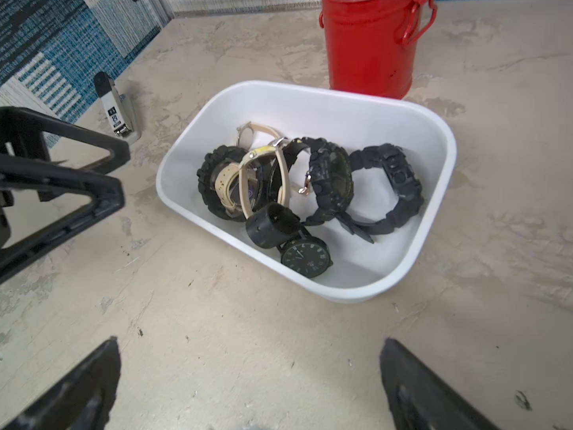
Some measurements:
Prompt: To grab the dark round-dial watch at 306,256, do I steer left or right?
Response: Right.

Prompt: Please say distance from gripper finger tip until the storage box at 358,121.
Response: 230 mm.

Prompt: How far in the gripper's pointing direction does the dark round-dial watch at 306,256 lie beyond the fingertips?
Response: 118 mm.

